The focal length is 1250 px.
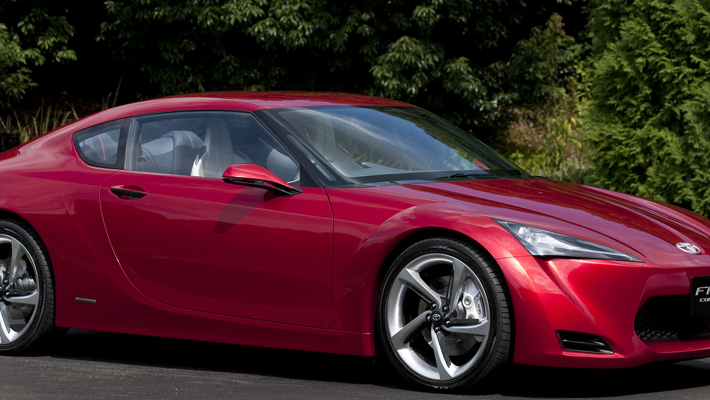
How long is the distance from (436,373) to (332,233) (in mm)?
852

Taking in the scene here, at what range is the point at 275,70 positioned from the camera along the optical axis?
61.7ft

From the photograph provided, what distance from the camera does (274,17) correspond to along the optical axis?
17.6 meters

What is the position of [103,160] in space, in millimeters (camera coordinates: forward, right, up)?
(7204, -1451, 228)

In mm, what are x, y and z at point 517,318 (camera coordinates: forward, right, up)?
(5722, 739, -539)

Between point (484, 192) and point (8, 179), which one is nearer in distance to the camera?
point (484, 192)

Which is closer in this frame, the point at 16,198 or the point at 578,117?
the point at 16,198

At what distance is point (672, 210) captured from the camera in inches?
268

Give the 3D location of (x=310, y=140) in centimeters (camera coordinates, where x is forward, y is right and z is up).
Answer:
(662, -24, 31)

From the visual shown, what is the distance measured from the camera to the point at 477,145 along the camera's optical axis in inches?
293

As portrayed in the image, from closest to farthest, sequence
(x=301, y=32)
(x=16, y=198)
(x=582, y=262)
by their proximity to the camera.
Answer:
(x=582, y=262)
(x=16, y=198)
(x=301, y=32)

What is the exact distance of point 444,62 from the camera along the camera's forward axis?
1905cm

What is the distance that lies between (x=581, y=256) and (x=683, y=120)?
9325 mm

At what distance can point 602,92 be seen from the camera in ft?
49.6

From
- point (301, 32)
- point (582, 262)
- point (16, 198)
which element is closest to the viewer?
point (582, 262)

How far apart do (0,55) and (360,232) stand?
12.7 m

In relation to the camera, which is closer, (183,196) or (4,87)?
(183,196)

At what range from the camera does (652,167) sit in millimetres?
14633

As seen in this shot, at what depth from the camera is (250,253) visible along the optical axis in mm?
6397

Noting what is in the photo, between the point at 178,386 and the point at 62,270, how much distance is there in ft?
4.17

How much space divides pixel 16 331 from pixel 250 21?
10742 millimetres

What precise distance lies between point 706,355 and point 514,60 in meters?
14.3

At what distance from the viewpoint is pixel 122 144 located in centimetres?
720
